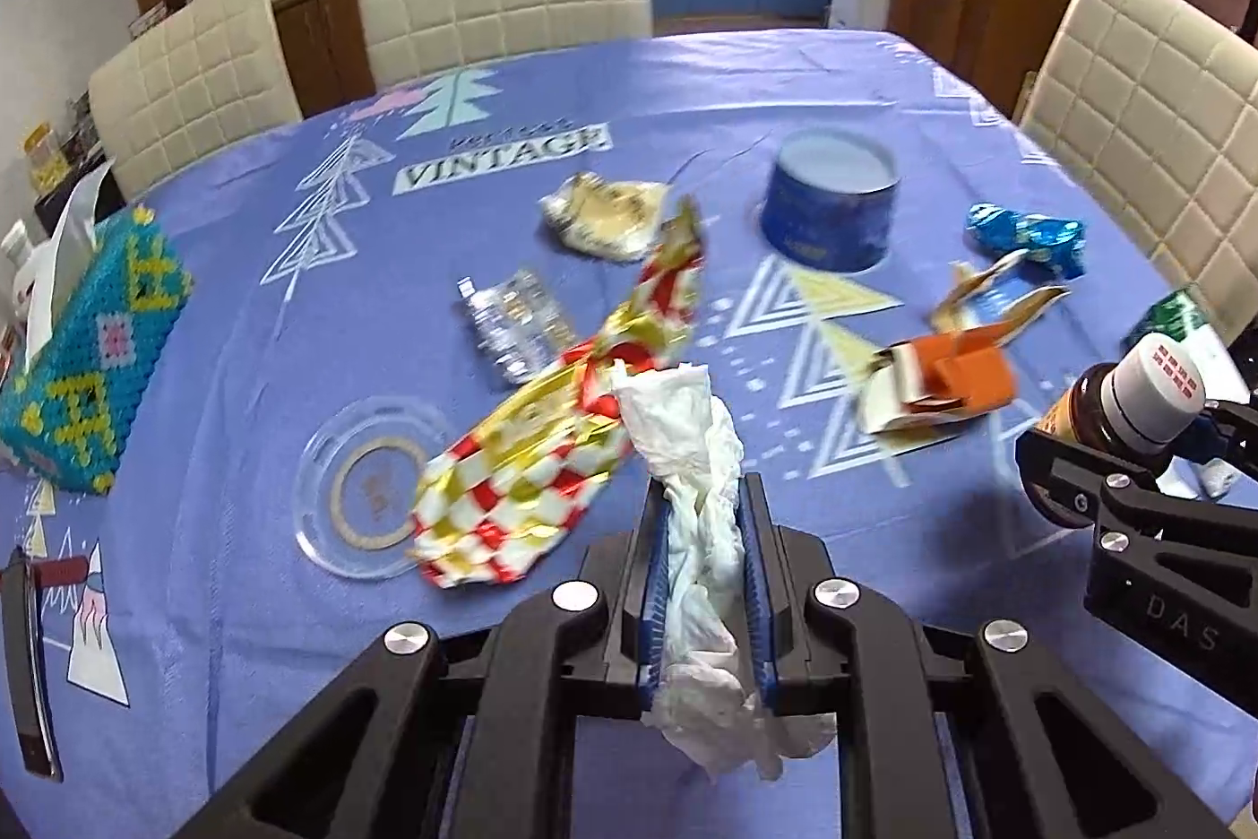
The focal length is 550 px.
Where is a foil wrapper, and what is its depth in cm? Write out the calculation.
Location: (612, 220)
Edges: (594, 255), (605, 181)
Size in pixels = √((605 - 594)² + (255 - 181)²) = 75 px
True size ≈ 4.3 cm
Depth = focal length × true size / size in pixels = 550 × 4.3 / 75 = 31.5 cm
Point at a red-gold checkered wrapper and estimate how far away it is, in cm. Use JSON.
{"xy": [507, 492], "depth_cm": 20.0}
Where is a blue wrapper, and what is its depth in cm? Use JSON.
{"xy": [1055, 241], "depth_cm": 27.9}
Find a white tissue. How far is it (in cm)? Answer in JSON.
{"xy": [706, 711], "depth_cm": 8.9}
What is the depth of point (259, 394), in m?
0.239
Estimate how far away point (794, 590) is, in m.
0.082
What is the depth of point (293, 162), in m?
0.400
